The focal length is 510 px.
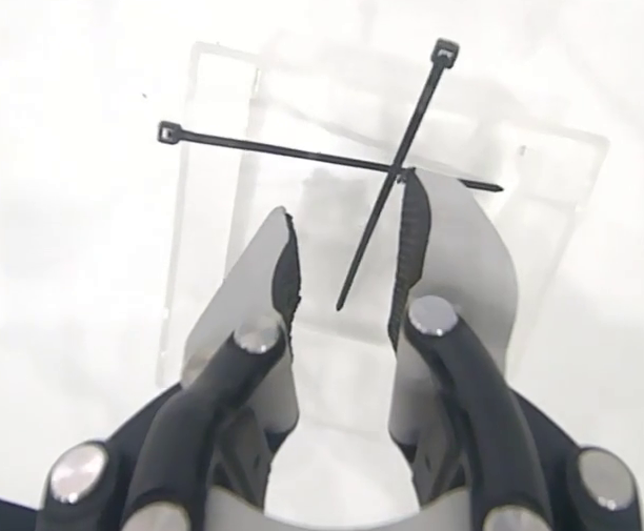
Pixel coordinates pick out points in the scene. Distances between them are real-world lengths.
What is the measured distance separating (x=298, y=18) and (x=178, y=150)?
0.056 m

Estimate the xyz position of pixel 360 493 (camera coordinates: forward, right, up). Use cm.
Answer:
(19.5, 1.8, -8.9)

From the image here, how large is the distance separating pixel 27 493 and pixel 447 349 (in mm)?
226

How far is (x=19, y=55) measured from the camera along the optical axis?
148mm

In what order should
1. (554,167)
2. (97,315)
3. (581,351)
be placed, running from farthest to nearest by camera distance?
(97,315), (581,351), (554,167)

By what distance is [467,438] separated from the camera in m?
0.073

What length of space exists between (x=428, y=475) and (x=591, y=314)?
0.103 meters

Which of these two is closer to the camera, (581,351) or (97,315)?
(581,351)

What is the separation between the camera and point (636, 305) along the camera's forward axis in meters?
0.146

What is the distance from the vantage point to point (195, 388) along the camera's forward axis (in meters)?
0.076

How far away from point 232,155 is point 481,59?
8.0 cm

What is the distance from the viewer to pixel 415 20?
4.92 inches

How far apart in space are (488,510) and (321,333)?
103mm

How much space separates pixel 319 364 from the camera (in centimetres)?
17.4

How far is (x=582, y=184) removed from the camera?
135 millimetres

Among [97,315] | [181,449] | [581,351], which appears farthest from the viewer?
[97,315]

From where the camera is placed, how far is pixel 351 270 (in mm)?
145

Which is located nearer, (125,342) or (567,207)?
(567,207)

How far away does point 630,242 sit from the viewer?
0.139 meters

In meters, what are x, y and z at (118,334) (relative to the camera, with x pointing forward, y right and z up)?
(0.183, -0.073, -0.024)

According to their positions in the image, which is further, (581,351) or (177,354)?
(177,354)

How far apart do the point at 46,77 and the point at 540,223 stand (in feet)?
0.528

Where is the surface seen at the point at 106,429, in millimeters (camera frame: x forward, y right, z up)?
(202, -84, -64)
